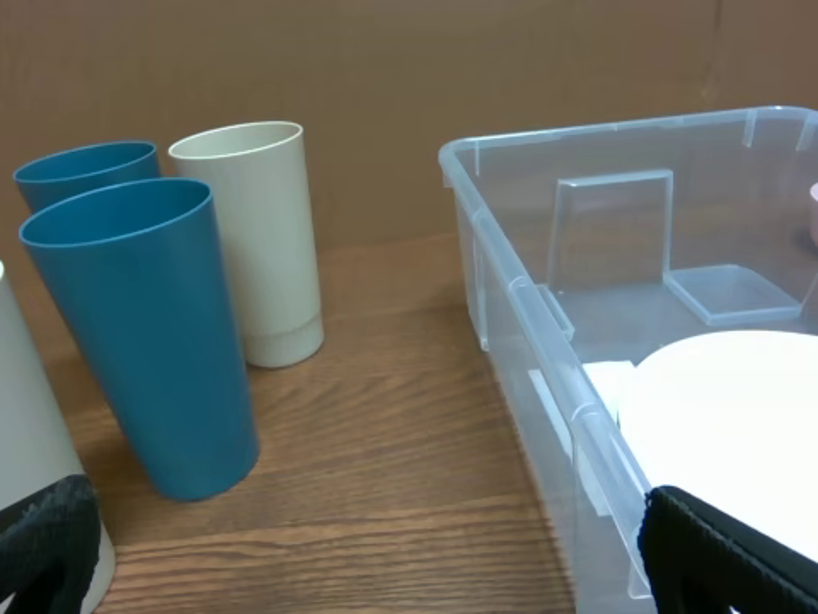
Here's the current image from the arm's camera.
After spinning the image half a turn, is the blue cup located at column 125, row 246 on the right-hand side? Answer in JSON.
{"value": "yes"}

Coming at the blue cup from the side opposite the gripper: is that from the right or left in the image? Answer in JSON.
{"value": "left"}

